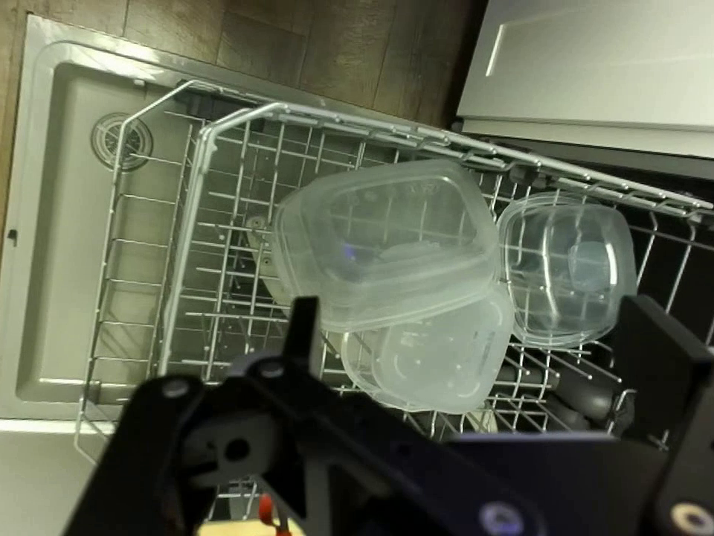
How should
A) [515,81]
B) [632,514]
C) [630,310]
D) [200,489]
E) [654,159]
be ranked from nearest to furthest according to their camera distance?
1. [632,514]
2. [200,489]
3. [630,310]
4. [654,159]
5. [515,81]

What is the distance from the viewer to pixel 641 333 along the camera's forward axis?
0.14 meters

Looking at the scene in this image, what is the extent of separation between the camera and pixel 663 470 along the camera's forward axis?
0.08m

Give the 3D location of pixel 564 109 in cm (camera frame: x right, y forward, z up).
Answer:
(27.7, 72.5, 21.2)

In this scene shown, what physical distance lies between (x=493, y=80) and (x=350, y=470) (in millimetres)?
904

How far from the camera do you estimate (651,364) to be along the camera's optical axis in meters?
0.14

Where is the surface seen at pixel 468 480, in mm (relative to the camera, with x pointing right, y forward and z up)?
(15, 74, -29)

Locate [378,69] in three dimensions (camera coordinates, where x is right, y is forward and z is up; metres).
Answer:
(0.039, 0.971, 0.353)

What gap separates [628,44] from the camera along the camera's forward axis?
0.64 meters

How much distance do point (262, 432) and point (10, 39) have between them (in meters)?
0.90

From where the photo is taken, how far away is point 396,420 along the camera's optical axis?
92 mm

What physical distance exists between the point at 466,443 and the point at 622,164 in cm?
62.1

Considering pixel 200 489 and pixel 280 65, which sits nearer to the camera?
pixel 200 489

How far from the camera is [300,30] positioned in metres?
0.92

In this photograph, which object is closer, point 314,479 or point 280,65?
point 314,479

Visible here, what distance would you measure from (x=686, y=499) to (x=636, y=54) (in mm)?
686

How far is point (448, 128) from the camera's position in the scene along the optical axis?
1027 millimetres

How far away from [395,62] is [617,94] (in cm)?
44.2

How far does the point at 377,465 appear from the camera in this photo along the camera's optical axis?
0.08 metres

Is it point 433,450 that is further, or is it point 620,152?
point 620,152

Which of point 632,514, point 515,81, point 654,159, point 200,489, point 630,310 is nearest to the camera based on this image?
point 632,514

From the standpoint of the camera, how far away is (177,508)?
86 millimetres

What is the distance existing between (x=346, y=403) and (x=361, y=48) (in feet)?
3.12
